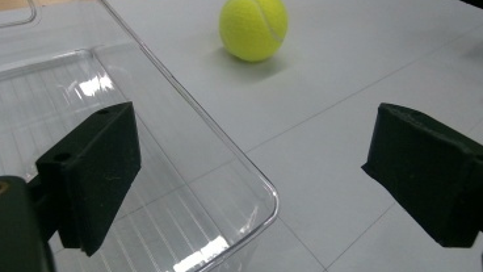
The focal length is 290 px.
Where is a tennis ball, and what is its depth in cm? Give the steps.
Position in the image: (252, 19)
Endpoints: (219, 24), (286, 24)
Apparent size = 286 - 219 = 67 px
True size ≈ 6.2 cm
Depth = focal length * true size / apparent size = 290 * 6.2 / 67 = 26.8 cm
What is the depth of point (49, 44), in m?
0.278
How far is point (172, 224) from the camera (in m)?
0.166
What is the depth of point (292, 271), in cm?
15.7
